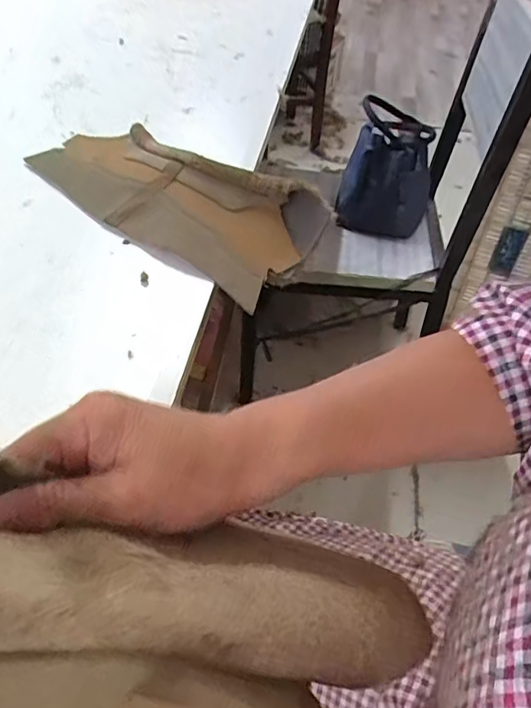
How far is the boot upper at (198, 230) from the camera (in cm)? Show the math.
Endpoints: (72, 137), (297, 269)
Real size ≈ 27.9 cm
Apparent size = sqrt((297 - 72)^2 + (269 - 137)^2) = 261 px
Focal length ≈ 540 px
Depth = focal length * real size / apparent size = 540 * 27.9 / 261 = 57.7 cm
